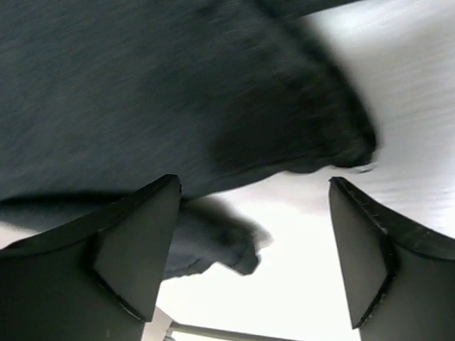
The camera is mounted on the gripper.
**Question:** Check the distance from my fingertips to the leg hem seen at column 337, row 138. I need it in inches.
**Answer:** Roughly 1.6 in.

